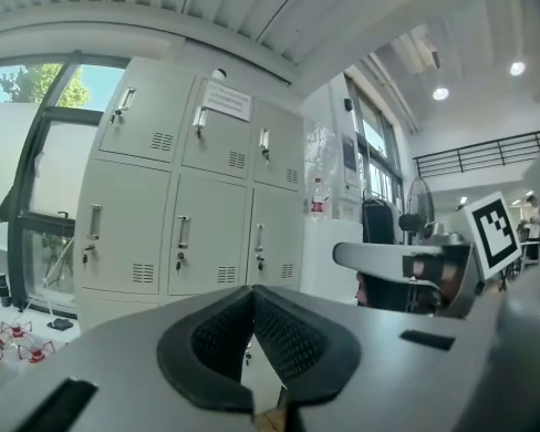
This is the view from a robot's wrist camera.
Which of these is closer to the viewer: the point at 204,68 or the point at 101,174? the point at 101,174
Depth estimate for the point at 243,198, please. about 645 millimetres
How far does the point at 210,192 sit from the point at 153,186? about 199 millimetres
